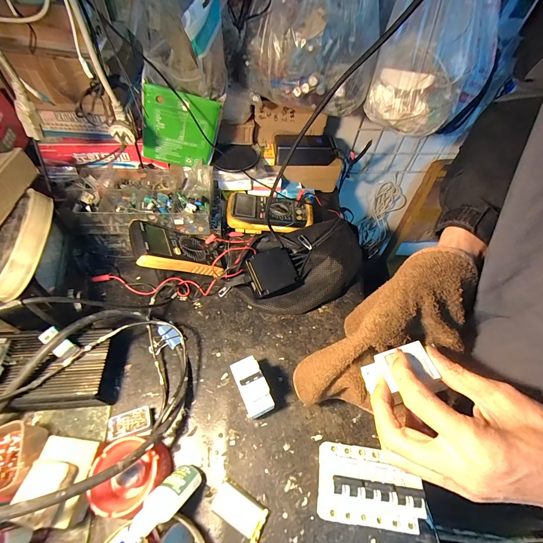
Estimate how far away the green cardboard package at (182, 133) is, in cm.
50.6
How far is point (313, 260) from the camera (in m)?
0.507
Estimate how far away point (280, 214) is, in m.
0.613
